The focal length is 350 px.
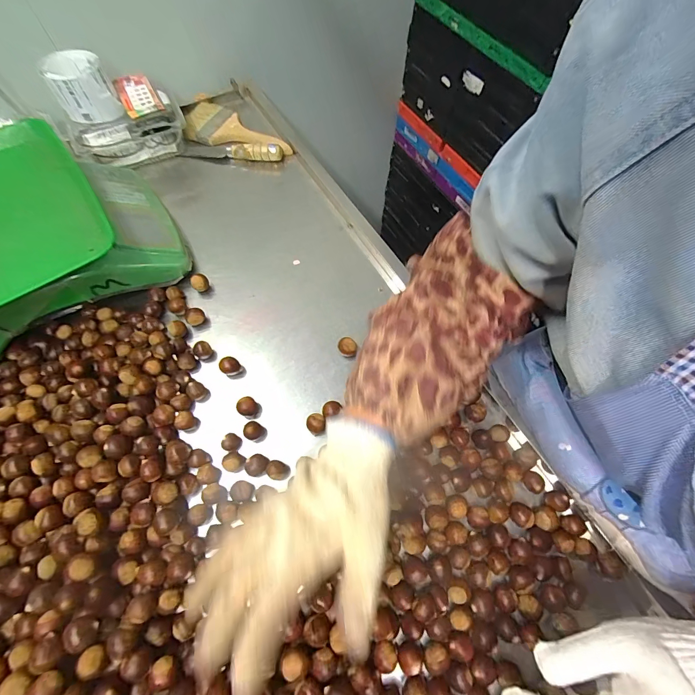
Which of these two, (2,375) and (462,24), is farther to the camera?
(462,24)

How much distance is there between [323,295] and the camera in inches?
19.69

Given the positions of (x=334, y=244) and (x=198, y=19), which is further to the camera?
(x=198, y=19)

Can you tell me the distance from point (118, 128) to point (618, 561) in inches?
33.13

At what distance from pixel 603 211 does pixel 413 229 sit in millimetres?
1085

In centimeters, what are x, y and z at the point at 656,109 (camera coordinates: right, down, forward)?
(12.5, -9.6, 14.2)

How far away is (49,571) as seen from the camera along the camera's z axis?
31.4 centimetres

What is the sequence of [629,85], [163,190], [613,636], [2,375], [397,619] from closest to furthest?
[629,85] → [613,636] → [397,619] → [2,375] → [163,190]

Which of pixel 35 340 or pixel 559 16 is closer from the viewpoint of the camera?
pixel 35 340

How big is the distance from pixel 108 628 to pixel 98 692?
0.140ft

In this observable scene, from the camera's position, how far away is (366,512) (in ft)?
0.804

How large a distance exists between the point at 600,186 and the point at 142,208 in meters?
0.541

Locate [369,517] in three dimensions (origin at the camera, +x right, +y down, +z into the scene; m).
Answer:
(0.015, 0.118, 0.244)

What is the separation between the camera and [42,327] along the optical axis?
0.441 metres

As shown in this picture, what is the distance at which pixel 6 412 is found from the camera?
1.245 feet

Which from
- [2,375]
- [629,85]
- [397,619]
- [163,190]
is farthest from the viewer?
[163,190]

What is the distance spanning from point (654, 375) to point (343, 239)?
17.35 inches

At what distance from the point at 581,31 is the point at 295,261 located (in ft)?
1.342

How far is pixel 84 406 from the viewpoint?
0.390m

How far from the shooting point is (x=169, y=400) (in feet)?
1.324

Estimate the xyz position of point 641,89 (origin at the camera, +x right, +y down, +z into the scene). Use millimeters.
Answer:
(121, -106, 145)

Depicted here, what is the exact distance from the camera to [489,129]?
78.4 centimetres

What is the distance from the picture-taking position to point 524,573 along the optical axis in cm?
34.3
